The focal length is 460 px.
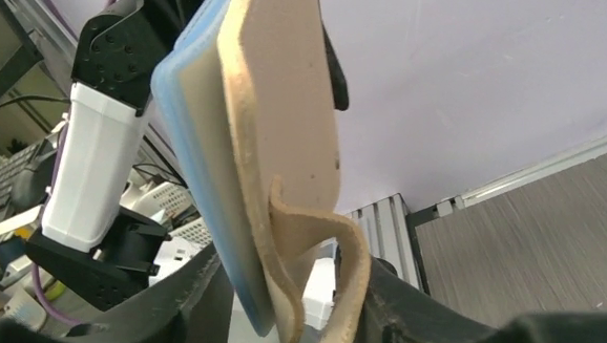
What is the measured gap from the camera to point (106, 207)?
15.67 inches

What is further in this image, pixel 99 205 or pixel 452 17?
pixel 452 17

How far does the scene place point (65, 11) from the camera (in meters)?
0.63

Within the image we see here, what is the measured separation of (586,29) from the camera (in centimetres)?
62.2

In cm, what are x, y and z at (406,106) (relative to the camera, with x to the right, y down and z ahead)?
(15.6, -9.8, 69.7)

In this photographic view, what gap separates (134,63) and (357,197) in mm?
540

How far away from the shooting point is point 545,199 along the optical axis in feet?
2.00

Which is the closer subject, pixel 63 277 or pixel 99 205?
pixel 99 205

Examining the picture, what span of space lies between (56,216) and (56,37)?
0.35 m

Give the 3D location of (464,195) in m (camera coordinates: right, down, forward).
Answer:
(0.259, 0.039, 0.736)

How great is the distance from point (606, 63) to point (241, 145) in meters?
0.72

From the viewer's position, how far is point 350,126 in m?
0.72

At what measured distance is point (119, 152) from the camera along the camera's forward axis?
366 millimetres

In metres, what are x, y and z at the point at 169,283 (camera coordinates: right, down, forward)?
(-0.030, 0.025, 0.098)

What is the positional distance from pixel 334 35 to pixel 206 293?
1.943 feet

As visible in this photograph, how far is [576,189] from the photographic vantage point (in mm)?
594

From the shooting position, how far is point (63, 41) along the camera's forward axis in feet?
2.09

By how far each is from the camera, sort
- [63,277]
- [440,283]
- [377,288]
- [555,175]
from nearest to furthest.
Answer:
[377,288] < [63,277] < [440,283] < [555,175]

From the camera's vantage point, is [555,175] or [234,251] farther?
[555,175]

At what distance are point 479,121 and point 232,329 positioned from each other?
1.688ft

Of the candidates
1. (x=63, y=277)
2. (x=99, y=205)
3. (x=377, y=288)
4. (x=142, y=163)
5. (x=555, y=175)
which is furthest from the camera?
(x=142, y=163)

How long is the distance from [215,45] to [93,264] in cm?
39.2

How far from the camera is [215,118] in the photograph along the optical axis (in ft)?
0.30
